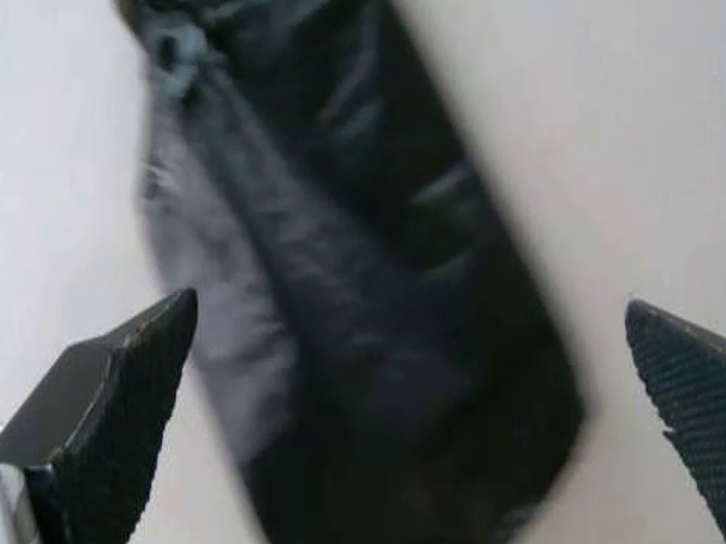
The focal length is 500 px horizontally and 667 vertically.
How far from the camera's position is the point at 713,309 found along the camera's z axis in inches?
17.48

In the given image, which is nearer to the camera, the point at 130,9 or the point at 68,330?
the point at 130,9

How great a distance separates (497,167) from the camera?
17.57 inches

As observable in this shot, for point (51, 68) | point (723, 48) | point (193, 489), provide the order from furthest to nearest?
point (193, 489)
point (51, 68)
point (723, 48)

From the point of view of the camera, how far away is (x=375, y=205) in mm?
427

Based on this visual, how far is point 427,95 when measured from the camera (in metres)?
0.416

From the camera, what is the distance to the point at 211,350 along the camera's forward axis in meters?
0.459

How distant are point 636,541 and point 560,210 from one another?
310 mm

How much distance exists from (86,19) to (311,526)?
42.0 centimetres

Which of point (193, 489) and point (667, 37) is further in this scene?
point (193, 489)

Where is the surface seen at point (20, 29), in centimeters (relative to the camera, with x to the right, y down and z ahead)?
(-34.3, -18.2, 49.0)

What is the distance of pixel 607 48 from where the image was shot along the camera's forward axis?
0.397m

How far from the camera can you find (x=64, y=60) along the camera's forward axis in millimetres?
493

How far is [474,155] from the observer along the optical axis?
446 millimetres

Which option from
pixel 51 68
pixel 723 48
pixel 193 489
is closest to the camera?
pixel 723 48

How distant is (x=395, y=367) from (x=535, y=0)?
0.814 feet

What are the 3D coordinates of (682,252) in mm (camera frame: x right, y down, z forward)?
(276, -12, 434)

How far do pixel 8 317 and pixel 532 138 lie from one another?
0.652 meters

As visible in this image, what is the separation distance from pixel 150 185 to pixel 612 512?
21.70 inches

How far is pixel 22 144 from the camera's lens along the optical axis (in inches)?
21.04

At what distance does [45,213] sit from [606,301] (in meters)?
0.604

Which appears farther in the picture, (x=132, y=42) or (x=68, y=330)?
(x=68, y=330)

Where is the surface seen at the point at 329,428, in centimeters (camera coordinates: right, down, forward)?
(-2.9, 10.2, 42.4)
